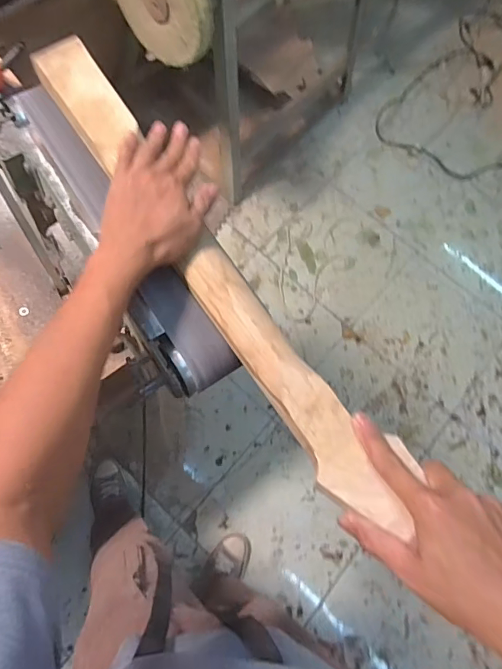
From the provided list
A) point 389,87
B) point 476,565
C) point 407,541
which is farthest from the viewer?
point 389,87

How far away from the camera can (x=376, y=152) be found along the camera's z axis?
1.79m

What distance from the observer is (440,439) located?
4.989 ft

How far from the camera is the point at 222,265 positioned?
460 mm

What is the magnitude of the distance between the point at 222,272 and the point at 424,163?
62.13 inches

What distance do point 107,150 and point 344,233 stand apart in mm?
1304

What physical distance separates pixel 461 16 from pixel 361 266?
1.35 meters

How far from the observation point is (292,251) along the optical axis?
1616mm

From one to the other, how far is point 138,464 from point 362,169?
127.8cm

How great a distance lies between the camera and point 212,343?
460mm

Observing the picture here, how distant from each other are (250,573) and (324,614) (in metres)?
0.21

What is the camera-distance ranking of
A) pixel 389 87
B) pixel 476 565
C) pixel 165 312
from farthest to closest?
pixel 389 87 → pixel 165 312 → pixel 476 565

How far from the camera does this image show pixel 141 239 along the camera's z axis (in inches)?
16.22

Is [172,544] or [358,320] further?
[358,320]

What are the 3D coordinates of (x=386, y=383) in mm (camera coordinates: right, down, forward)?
(408, 143, 1549)

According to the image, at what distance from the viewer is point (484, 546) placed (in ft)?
1.16

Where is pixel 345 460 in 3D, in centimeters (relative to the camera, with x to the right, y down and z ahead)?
(7.6, 10.4, 42.0)

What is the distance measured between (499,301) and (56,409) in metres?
1.66

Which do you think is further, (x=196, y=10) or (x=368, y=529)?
(x=196, y=10)

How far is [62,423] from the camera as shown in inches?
12.63

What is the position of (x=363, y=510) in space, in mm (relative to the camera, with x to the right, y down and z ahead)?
(86, 138, 401)

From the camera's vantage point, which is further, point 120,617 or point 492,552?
point 120,617

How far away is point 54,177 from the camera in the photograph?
1.568ft
